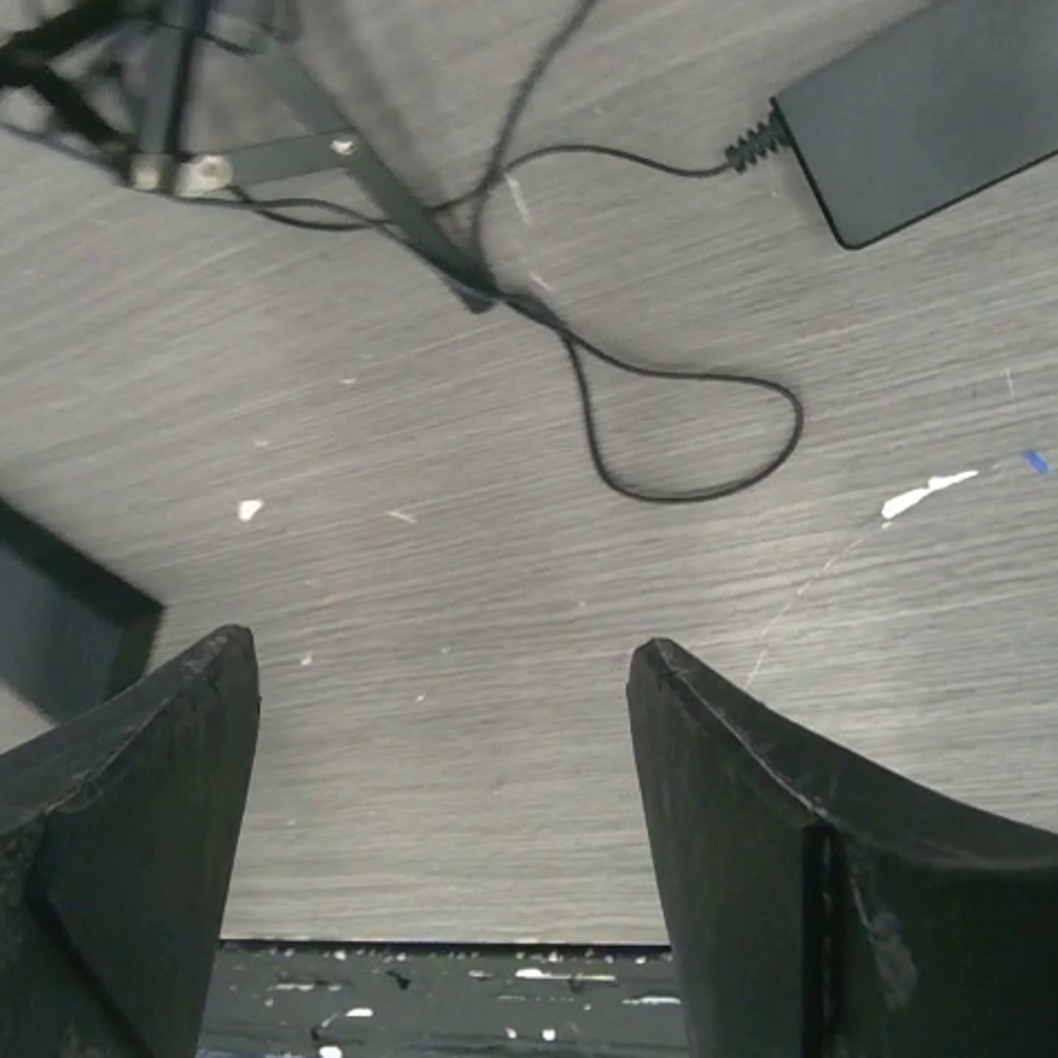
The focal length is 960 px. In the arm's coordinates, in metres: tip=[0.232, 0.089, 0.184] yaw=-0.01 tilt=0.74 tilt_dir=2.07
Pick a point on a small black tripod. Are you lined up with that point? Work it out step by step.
Small black tripod: pixel (150, 159)
Spot straight below the gripper: (670, 478)
Error right in the picture ≈ -0.135 m
Error up in the picture ≈ 0.094 m
Picture right, in the arm's axes = (cos(yaw), sin(yaw)) = (cos(-0.01), sin(-0.01)) = (1.000, -0.010)
Picture up, in the arm's axes = (-sin(yaw), cos(yaw)) = (0.010, 1.000)
Move = error right × picture right + error up × picture up = -0.135 × (1.000, -0.010) + 0.094 × (0.010, 1.000) = (-0.134, 0.095) m
Target = tip + move = (0.232, 0.089) + (-0.134, 0.095) = (0.098, 0.184) m
Distance to move = √((-0.134)² + 0.095²) = 0.164 m
Lined up (within 0.02 m)? 0.164 ≥ 0.02, so no
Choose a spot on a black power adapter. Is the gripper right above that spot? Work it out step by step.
Black power adapter: pixel (988, 82)
Spot straight below the gripper: (670, 478)
Error right in the picture ≈ 0.075 m
Error up in the picture ≈ 0.103 m
Picture right, in the arm's axes = (cos(yaw), sin(yaw)) = (cos(-0.01), sin(-0.01)) = (1.000, -0.010)
Picture up, in the arm's axes = (-sin(yaw), cos(yaw)) = (0.010, 1.000)
Move = error right × picture right + error up × picture up = 0.075 × (1.000, -0.010) + 0.103 × (0.010, 1.000) = (0.076, 0.102) m
Target = tip + move = (0.232, 0.089) + (0.076, 0.102) = (0.308, 0.191) m
Distance to move = √(0.076² + 0.102²) = 0.127 m
Lined up (within 0.02 m)? 0.127 ≥ 0.02, so no
